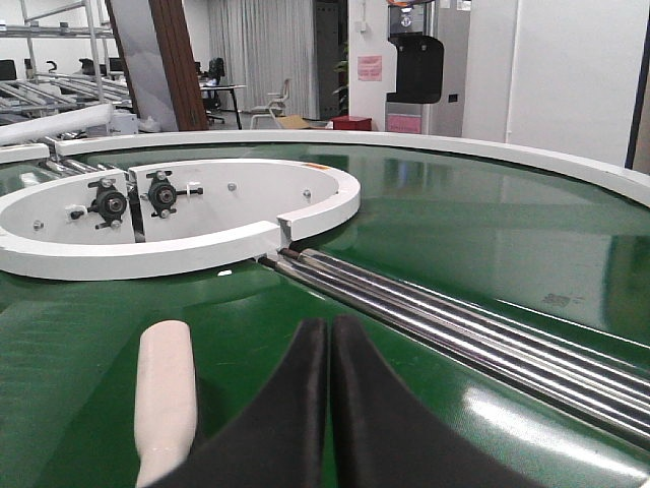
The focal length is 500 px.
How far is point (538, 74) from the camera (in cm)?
334.8
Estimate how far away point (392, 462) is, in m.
0.064
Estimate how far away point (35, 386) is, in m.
0.428
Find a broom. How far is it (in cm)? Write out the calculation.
Position in the image: (165, 397)
Edge pixels: (135, 404), (197, 404)
Span in pixels = 197 - 135 = 62 px
Actual span: about 4.2 cm
Depth = focal length * actual span / span in pixels = 500 * 4.2 / 62 = 33.9 cm
